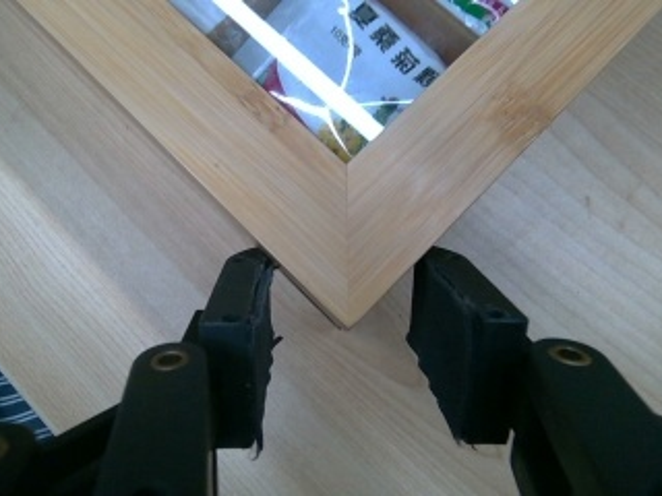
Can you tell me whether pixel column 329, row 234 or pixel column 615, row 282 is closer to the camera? pixel column 329, row 234
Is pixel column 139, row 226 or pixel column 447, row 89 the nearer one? pixel column 447, row 89
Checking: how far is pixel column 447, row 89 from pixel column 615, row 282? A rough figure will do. about 5 inches
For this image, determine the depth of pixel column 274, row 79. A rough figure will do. about 5 inches
